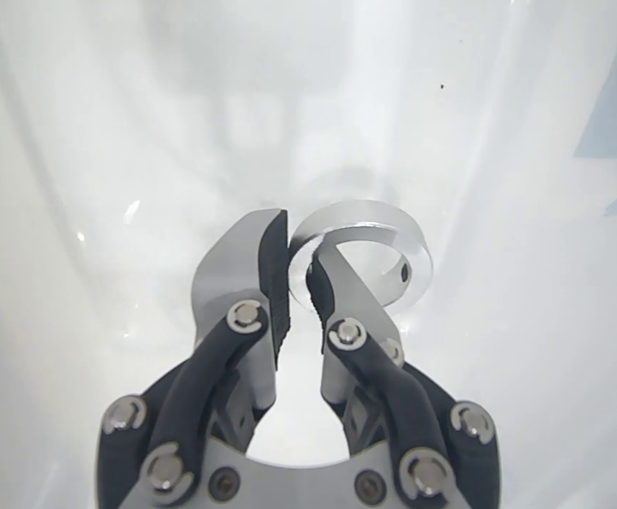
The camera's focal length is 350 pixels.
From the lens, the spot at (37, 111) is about 115 millimeters away.
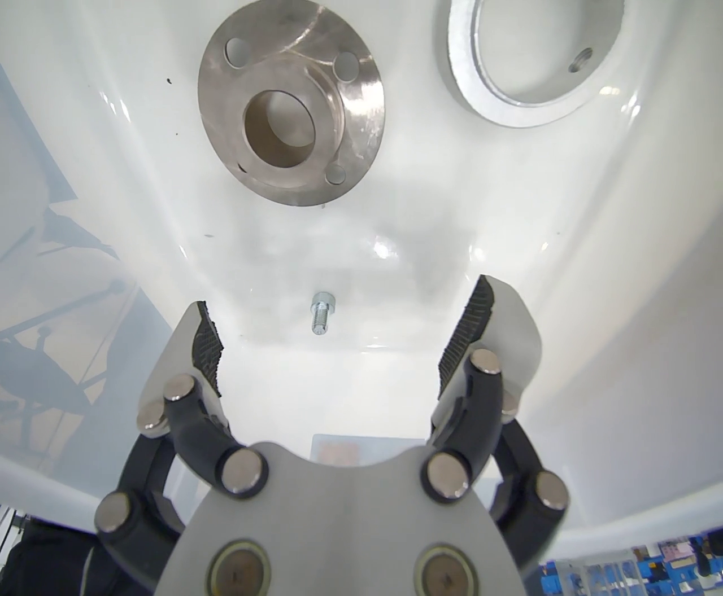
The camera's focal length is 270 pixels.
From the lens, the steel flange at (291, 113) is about 72 millimeters away.
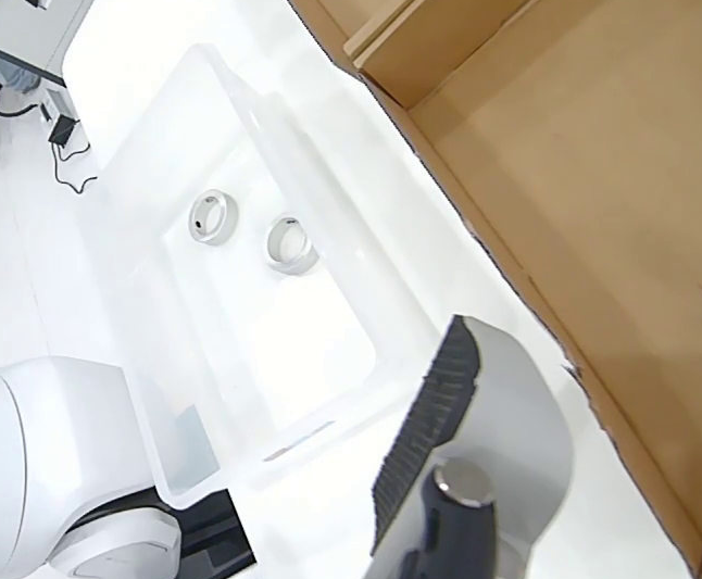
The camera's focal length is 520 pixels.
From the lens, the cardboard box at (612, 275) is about 320 millimeters away.
